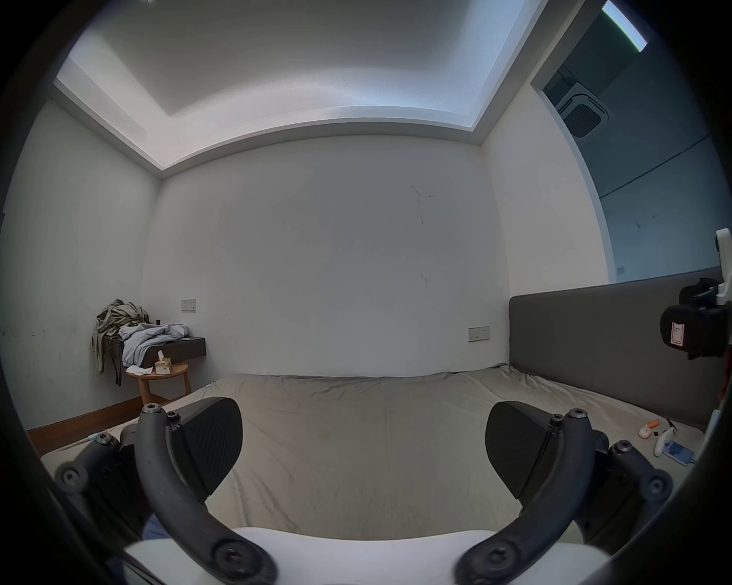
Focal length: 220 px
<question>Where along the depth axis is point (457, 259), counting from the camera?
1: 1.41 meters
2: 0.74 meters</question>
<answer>1</answer>
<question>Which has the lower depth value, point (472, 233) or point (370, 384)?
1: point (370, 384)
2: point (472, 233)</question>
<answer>1</answer>
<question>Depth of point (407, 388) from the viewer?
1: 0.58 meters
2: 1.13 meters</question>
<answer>2</answer>
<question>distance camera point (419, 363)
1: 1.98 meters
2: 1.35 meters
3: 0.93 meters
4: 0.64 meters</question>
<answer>2</answer>
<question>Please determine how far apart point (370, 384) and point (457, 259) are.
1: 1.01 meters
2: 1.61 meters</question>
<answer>1</answer>
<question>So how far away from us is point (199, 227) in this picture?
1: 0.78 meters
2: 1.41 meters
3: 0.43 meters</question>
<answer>2</answer>
